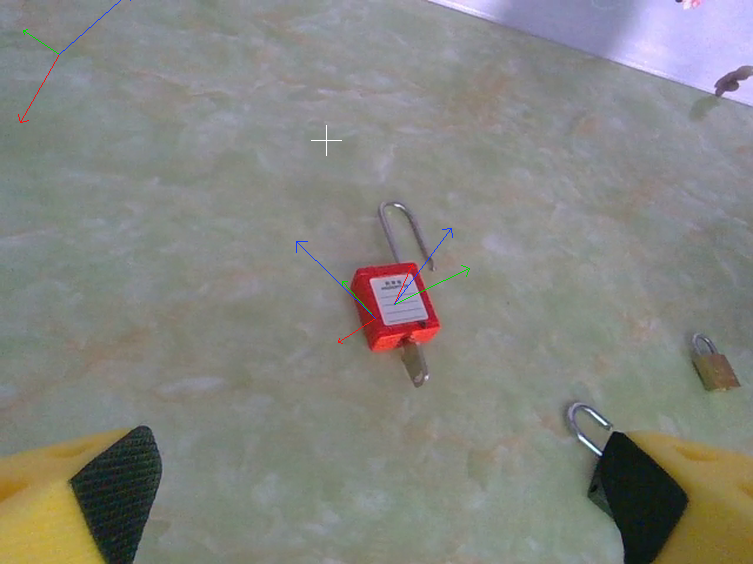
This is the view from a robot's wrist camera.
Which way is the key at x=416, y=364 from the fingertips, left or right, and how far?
right 1.8 cm
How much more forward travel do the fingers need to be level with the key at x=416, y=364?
13.5 cm
